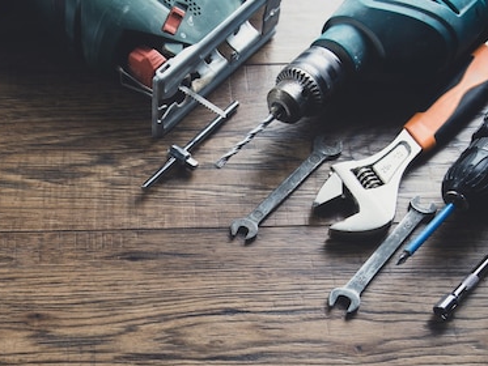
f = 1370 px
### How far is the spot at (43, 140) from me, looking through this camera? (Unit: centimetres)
121.4

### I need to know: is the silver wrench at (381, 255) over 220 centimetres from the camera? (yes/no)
No

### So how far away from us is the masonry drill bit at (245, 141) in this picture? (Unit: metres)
1.202

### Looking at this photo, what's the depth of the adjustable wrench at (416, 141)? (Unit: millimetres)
1180

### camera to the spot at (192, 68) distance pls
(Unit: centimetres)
119.6

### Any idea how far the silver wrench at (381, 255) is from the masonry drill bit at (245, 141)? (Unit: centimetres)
15.9

